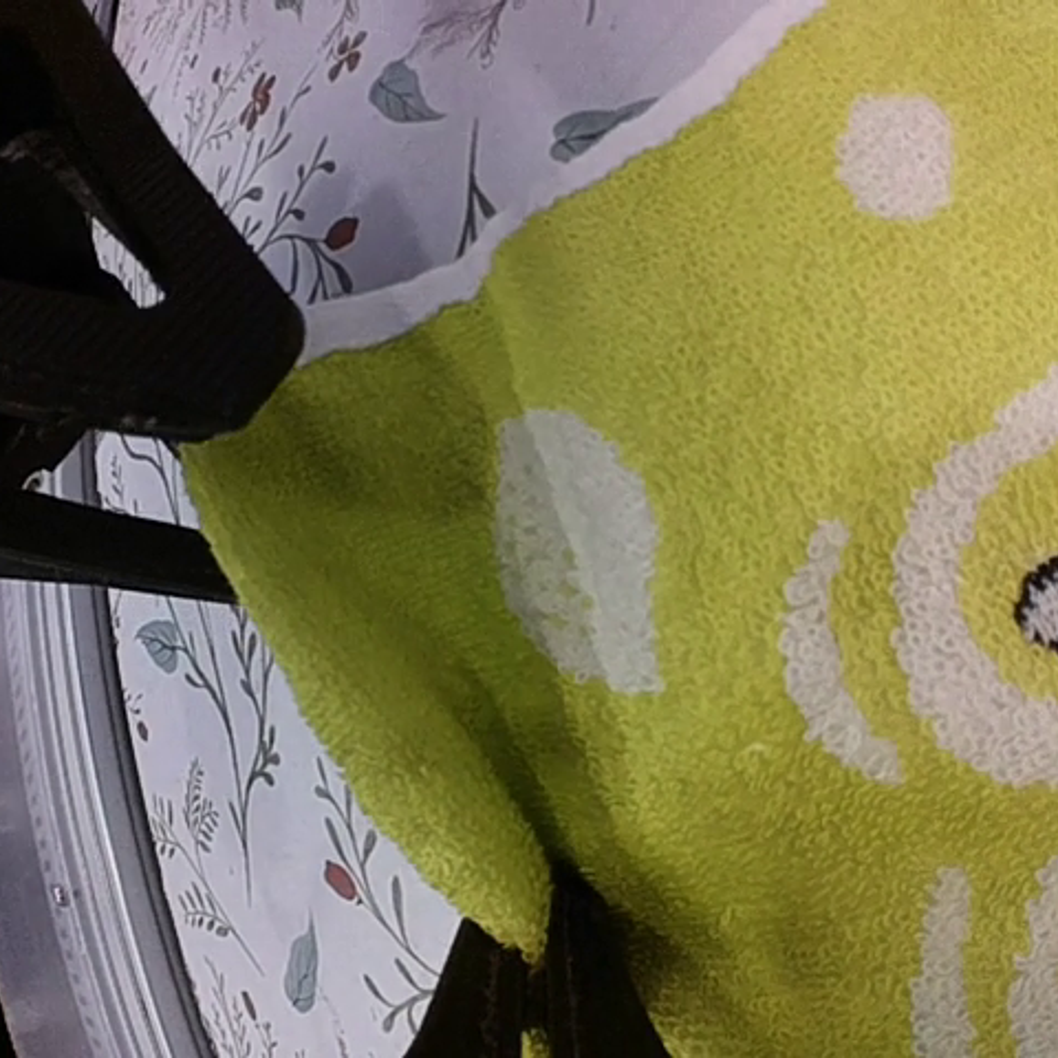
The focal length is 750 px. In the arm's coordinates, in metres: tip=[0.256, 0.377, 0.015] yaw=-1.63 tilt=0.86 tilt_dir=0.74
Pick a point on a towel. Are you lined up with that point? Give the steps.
Towel: pixel (735, 545)
Going straight down, the gripper lands at: (535, 907)
Offset right in the picture ≈ 0.032 m
Offset up in the picture ≈ 0.047 m
Picture right, in the arm's axes = (cos(yaw), sin(yaw)) = (cos(-1.63), sin(-1.63)) = (-0.059, -0.998)
Picture up, in the arm's axes = (-sin(yaw), cos(yaw)) = (0.998, -0.059)
Move = offset right · picture right + offset up · picture up = 0.032 · (-0.059, -0.998) + 0.047 · (0.998, -0.059) = (0.045, -0.035) m
New position = tip + move = (0.256, 0.377) + (0.045, -0.035) = (0.301, 0.342) m
Length of the move = √(0.045² + (-0.035)²) = 0.057 m
Lined up (within 0.02 m)? 0.057 ≥ 0.02, so no
